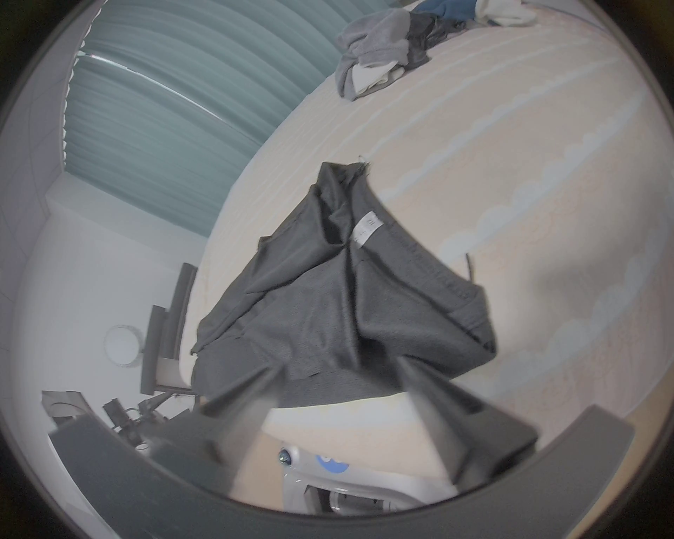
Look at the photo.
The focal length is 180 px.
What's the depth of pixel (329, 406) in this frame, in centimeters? 12.8
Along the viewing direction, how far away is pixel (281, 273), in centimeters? 20.1
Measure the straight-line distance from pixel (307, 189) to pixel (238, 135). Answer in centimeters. 158.5
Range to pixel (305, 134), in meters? 0.400
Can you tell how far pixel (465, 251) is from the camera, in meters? 0.096
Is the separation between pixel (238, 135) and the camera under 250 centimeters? yes
